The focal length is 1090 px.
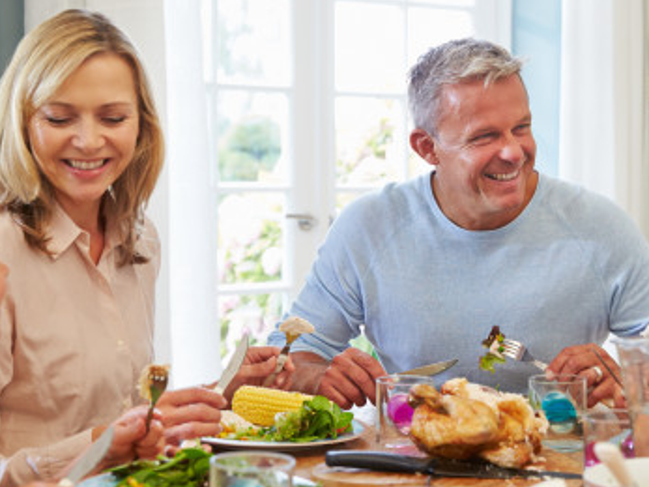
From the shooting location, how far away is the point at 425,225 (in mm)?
2319

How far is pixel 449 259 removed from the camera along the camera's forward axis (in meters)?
2.26

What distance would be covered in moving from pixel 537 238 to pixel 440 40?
202 centimetres

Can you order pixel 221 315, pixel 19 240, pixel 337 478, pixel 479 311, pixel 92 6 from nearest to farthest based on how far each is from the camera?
pixel 337 478 < pixel 19 240 < pixel 479 311 < pixel 92 6 < pixel 221 315

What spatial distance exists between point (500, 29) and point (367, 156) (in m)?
0.79

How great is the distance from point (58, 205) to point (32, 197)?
86mm

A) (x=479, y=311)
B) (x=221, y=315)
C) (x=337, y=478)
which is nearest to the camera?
(x=337, y=478)

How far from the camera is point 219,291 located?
3.63m

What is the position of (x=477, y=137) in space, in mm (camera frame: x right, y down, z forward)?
(317, -218, 2224)

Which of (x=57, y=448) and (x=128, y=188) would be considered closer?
(x=57, y=448)

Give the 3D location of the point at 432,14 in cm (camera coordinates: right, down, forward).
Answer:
(41, -87, 411)

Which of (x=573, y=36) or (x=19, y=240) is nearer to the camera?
(x=19, y=240)

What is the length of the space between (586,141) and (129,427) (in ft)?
9.57

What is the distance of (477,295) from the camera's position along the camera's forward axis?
2.22 meters

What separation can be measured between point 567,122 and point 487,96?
1890mm

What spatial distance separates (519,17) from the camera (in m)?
4.23

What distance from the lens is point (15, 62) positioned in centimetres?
187

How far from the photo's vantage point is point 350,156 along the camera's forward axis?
394 cm

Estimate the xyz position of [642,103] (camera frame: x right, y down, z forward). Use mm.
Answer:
(1215, -532, 4073)

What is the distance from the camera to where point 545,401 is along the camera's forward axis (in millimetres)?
1542

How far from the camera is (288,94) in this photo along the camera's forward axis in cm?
378

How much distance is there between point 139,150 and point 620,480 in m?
1.23

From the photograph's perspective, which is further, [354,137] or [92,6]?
[354,137]
